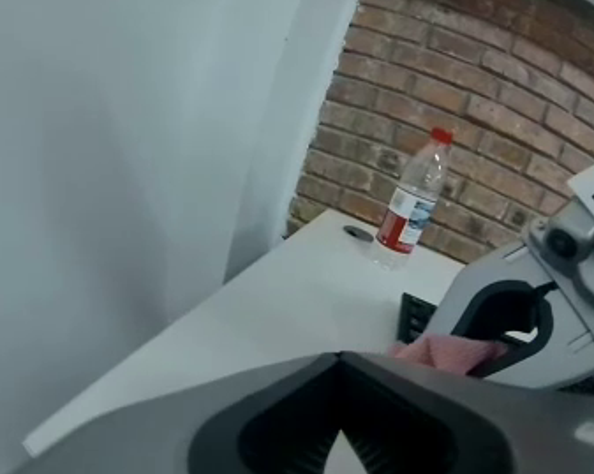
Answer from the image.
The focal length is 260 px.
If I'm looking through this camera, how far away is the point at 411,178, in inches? roughly 13.8 inches
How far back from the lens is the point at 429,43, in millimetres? roughly 441 millimetres
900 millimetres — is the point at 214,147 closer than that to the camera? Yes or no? yes
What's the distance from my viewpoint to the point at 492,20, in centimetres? roughly 37.2 centimetres
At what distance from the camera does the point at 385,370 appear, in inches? roughly 3.5 inches
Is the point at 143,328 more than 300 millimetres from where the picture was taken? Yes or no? yes
